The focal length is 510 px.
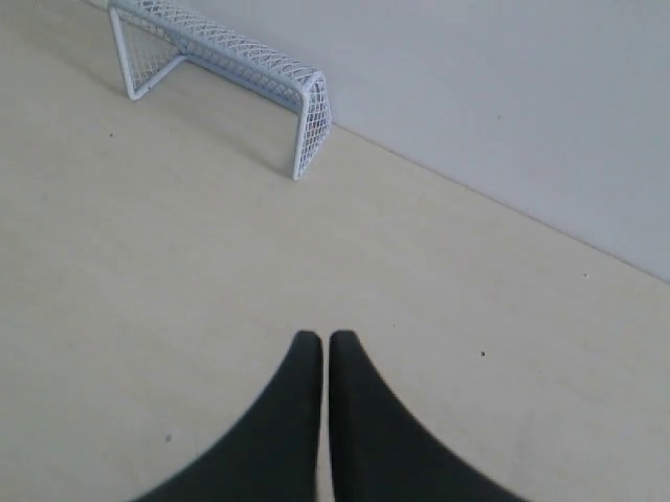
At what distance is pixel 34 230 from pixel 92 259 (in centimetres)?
6.0

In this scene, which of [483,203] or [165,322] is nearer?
[165,322]

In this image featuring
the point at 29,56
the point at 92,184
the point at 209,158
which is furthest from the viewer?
the point at 29,56

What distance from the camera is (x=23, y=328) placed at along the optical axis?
41.2cm

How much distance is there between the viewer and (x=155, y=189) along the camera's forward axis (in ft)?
1.63

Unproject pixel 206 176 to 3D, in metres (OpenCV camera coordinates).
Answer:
(-0.126, -0.053, 0.515)

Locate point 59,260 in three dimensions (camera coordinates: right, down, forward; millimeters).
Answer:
(-235, 28, 446)

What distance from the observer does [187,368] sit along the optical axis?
0.41m

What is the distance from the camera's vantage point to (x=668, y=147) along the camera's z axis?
0.41 meters

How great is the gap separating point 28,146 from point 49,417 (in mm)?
263

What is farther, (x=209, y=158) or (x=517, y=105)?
(x=209, y=158)

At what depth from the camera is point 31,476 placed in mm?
361

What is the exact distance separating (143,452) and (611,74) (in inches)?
17.43

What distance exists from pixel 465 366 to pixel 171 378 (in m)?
0.24

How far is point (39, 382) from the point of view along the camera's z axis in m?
0.39

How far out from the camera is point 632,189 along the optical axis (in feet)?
1.51

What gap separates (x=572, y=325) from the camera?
48.6 cm

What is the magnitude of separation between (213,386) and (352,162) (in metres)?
0.27

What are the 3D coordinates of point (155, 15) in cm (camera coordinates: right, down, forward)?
(-14.9, -18.0, 43.8)

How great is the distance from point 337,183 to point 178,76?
8.67 inches

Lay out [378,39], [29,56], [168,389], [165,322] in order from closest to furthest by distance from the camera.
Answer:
1. [168,389]
2. [165,322]
3. [378,39]
4. [29,56]

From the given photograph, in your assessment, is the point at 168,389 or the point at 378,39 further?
the point at 378,39

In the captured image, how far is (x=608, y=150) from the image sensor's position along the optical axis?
1.442 ft
